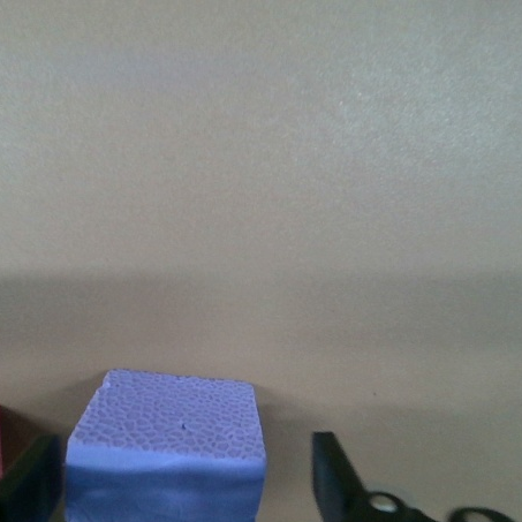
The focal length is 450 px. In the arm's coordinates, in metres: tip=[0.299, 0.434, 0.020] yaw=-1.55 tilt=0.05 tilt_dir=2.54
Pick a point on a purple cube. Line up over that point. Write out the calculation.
Purple cube: at (166, 460)
Spot straight below the gripper: (187, 440)
Error right in the image ~ -0.003 m
Error up in the image ~ 0.013 m (measured in the arm's xy plane; from this camera angle, the point appears below the landing spot)
Image right, in the arm's axes = (cos(yaw), sin(yaw)) = (cos(-1.55), sin(-1.55)) = (0.021, -1.000)
Image up, in the arm's axes = (-sin(yaw), cos(yaw)) = (1.000, 0.021)
Move = error right * image right + error up * image up = -0.003 * (0.021, -1.000) + 0.013 * (1.000, 0.021) = (0.013, 0.003) m
Goal = tip + move = (0.299, 0.434) + (0.013, 0.003) = (0.312, 0.437) m
Distance to move = sqrt(0.013**2 + 0.003**2) = 0.013 m
Lined up before the move (within 0.02 m)? 0.013 < 0.02, so yes
